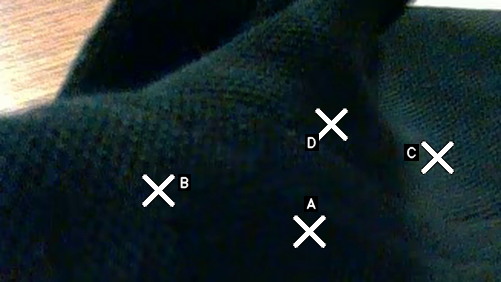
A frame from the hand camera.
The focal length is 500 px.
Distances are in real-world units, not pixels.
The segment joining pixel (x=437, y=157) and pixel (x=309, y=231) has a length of 2.8 centimetres.
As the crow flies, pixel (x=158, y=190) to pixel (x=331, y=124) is 2.8 centimetres.
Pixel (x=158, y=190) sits 5.5 centimetres from the camera.
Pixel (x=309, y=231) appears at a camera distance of 6.3 centimetres.
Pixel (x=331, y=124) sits 7.1 centimetres from the camera.
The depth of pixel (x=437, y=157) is 7.8 centimetres.
